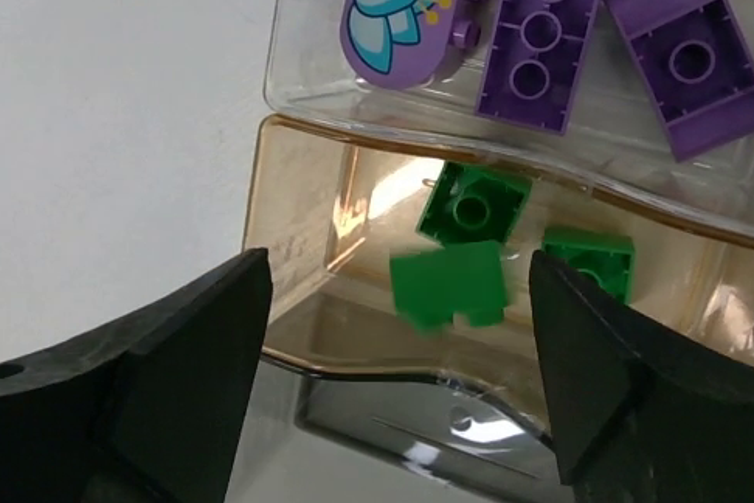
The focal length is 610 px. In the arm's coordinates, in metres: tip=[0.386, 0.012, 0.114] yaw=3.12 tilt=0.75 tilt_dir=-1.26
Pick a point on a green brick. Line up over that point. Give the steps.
Green brick: pixel (449, 284)
Spot straight below the gripper: (466, 209)
Gap right in the picture ≈ -0.004 m
Gap up in the picture ≈ -0.026 m
Picture right, in the arm's axes = (cos(yaw), sin(yaw)) = (cos(3.12), sin(3.12)) = (-1.000, 0.022)
Picture up, in the arm's axes = (-sin(yaw), cos(yaw)) = (-0.022, -1.000)
Move = gap right × picture right + gap up × picture up = -0.004 × (-1.000, 0.022) + (-0.026) × (-0.022, -1.000) = (0.005, 0.026) m
Target = tip + move = (0.386, 0.012) + (0.005, 0.026) = (0.391, 0.038) m
Length of the move = √(0.005² + 0.026²) = 0.026 m
Lined up before the move (within 0.02 m)? 0.026 ≥ 0.02, so no
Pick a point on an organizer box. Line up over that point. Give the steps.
Organizer box: pixel (284, 53)
Spot straight below the gripper: (466, 209)
Gap right in the picture ≈ -0.082 m
Gap up in the picture ≈ 0.056 m
Picture right, in the arm's axes = (cos(yaw), sin(yaw)) = (cos(3.12), sin(3.12)) = (-1.000, 0.022)
Picture up, in the arm's axes = (-sin(yaw), cos(yaw)) = (-0.022, -1.000)
Move = gap right × picture right + gap up × picture up = -0.082 × (-1.000, 0.022) + 0.056 × (-0.022, -1.000) = (0.081, -0.058) m
Target = tip + move = (0.386, 0.012) + (0.081, -0.058) = (0.467, -0.046) m
Length of the move = √(0.081² + (-0.058)²) = 0.100 m
Lined up before the move (within 0.02 m)? 0.100 ≥ 0.02, so no
